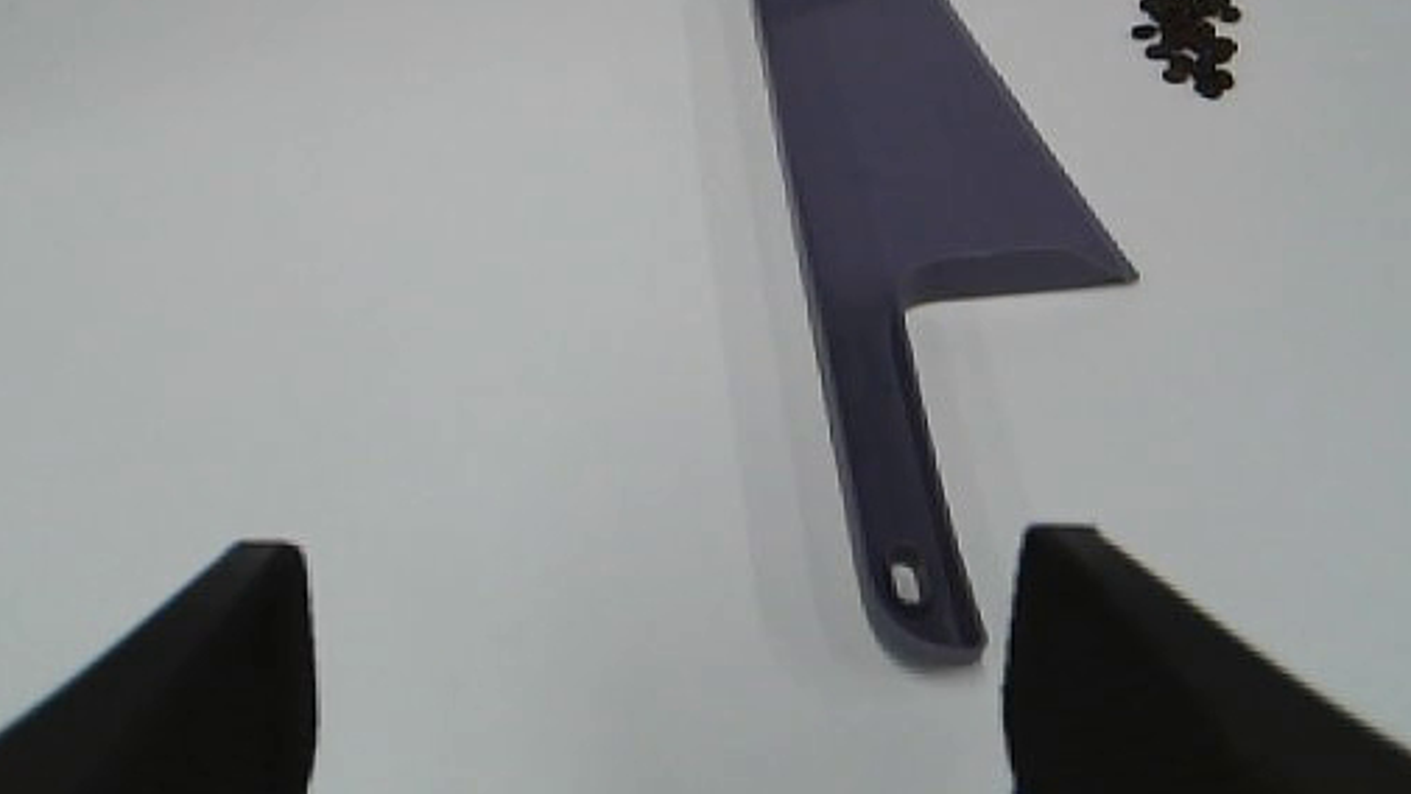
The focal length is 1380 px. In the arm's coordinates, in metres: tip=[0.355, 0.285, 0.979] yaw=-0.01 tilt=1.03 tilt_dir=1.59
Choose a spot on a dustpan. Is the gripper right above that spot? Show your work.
Dustpan: pixel (926, 149)
Spot straight below the gripper: below the image
Gap right in the image ~ 0.098 m
Gap up in the image ~ 0.308 m
Image right, in the arm's axes = (cos(yaw), sin(yaw)) = (cos(-0.01), sin(-0.01)) = (1.000, -0.010)
Image up, in the arm's axes = (-sin(yaw), cos(yaw)) = (0.010, 1.000)
Move = gap right * image right + gap up * image up = 0.098 * (1.000, -0.010) + 0.308 * (0.010, 1.000) = (0.101, 0.307) m
Goal = tip + move = (0.355, 0.285) + (0.101, 0.307) = (0.456, 0.592) m
Distance to move = sqrt(0.101**2 + 0.307**2) = 0.323 m
Lined up (within 0.02 m)? 0.323 >= 0.02, so no
